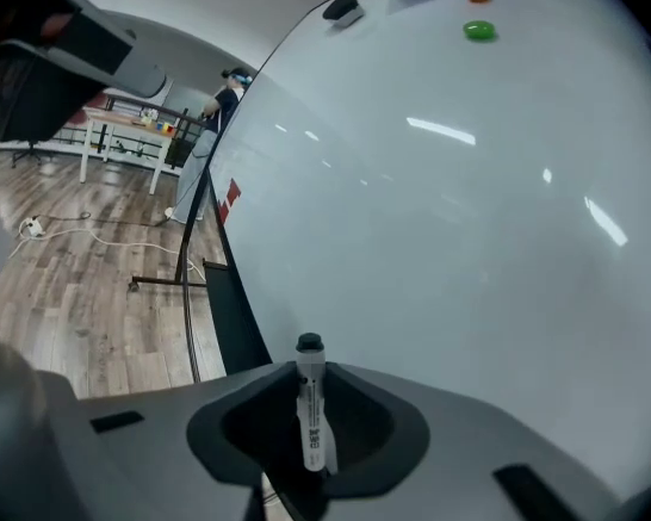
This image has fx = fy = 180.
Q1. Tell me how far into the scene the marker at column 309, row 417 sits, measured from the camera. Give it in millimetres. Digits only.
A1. 90

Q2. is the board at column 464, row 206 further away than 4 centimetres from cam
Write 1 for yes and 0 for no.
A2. 1

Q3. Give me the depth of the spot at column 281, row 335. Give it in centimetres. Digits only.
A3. 16.9

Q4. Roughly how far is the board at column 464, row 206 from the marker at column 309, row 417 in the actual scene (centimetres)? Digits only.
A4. 15.6

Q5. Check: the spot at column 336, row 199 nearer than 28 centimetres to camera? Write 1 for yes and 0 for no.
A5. 1

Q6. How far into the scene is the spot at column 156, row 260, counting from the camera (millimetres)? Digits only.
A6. 1312

